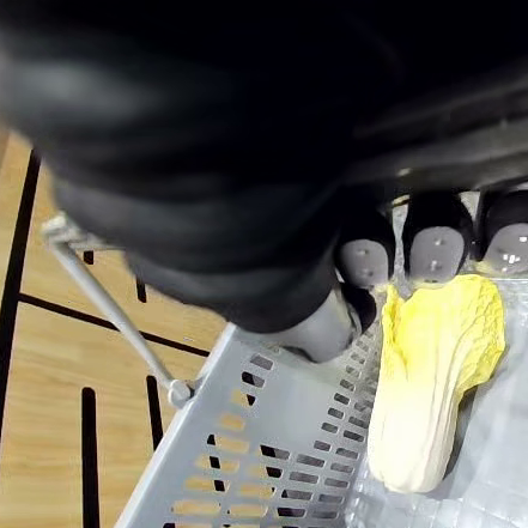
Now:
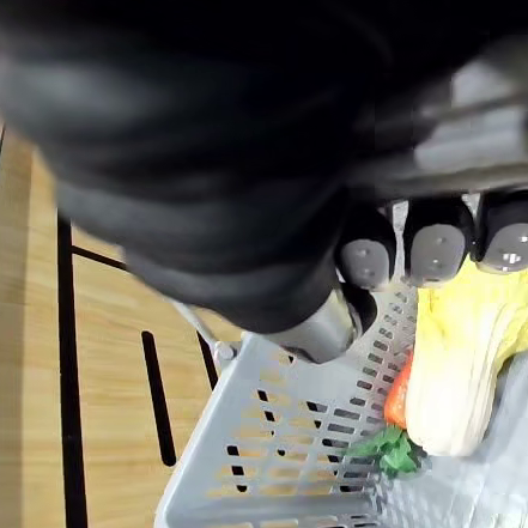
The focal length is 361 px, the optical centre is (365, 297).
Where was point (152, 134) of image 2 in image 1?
on the gripper
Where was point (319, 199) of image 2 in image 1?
on the gripper
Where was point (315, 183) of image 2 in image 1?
on the gripper
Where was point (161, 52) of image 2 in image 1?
on the gripper
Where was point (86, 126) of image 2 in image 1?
on the gripper
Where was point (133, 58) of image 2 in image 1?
on the gripper
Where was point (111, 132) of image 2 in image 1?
on the gripper
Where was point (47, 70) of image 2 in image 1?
on the gripper
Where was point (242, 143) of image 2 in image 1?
on the gripper
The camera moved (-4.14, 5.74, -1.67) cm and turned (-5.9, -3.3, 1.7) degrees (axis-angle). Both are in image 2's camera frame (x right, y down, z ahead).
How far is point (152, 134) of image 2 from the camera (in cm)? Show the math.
Match in image 1: it moves with the camera, so can't triangulate
Estimated depth ≈ 4.5 cm
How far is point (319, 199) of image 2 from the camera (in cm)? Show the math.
Match in image 1: it moves with the camera, so can't triangulate
Estimated depth ≈ 6.4 cm
